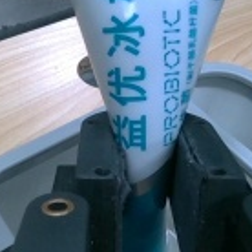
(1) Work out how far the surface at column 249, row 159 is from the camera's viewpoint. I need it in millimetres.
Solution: 123 millimetres
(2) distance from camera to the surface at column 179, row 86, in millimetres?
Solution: 85 millimetres
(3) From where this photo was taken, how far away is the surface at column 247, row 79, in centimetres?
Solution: 15.9 centimetres
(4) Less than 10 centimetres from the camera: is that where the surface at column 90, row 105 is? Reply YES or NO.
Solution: NO
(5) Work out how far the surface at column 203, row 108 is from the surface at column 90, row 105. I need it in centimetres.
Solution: 14.5 centimetres
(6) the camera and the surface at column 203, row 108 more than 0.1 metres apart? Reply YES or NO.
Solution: YES
